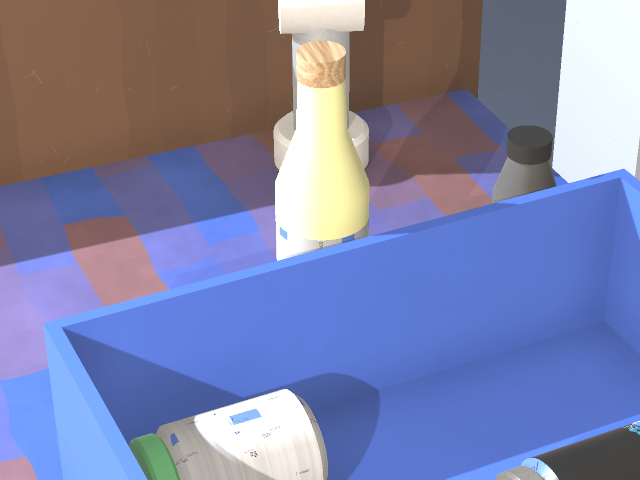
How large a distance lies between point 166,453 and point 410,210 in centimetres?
40.2

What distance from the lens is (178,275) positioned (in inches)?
45.14

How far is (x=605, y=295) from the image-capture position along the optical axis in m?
1.078

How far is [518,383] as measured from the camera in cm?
103.2

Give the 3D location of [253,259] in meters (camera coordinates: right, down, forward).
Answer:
(-0.050, 0.015, 1.164)

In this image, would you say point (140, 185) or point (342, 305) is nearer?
point (342, 305)

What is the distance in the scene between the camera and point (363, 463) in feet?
3.172

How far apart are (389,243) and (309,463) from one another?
0.153 meters

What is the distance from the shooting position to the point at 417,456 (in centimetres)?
97.2

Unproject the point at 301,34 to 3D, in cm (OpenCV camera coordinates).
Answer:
(-1.4, -15.8, 120.0)

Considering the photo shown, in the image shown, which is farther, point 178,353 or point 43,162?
point 43,162

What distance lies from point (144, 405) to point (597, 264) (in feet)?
1.073

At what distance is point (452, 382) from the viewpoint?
1.034 meters

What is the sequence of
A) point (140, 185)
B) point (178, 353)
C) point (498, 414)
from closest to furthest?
point (178, 353) < point (498, 414) < point (140, 185)

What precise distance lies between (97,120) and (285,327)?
0.367 metres

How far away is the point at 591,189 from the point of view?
102.1 centimetres

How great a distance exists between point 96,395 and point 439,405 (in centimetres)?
26.5

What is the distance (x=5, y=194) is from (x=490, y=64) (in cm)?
217.5

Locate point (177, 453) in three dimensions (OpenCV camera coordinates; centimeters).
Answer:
(-8.0, 12.1, 87.9)

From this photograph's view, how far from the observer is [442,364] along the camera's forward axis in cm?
104.2

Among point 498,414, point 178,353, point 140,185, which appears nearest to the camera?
point 178,353

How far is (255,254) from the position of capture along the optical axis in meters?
1.169
